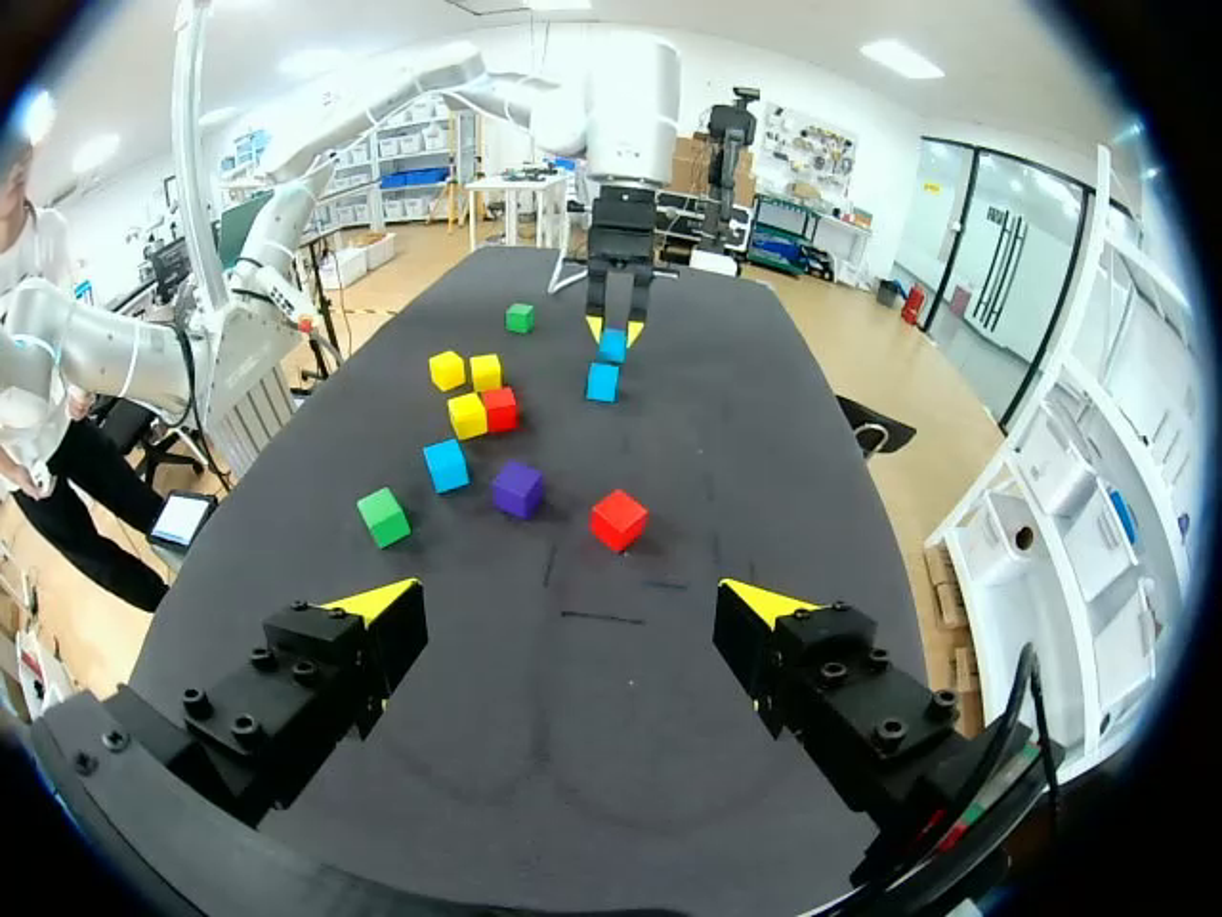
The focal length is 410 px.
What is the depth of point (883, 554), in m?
0.294
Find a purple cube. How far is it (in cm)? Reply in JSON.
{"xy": [520, 486], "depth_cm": 30.5}
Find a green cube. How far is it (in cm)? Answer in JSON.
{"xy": [379, 507], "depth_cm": 27.5}
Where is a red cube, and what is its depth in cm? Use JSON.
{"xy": [617, 520], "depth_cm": 29.0}
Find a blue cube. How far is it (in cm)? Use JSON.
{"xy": [447, 463], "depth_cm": 31.8}
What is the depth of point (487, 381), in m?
0.426
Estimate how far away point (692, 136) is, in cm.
301.7
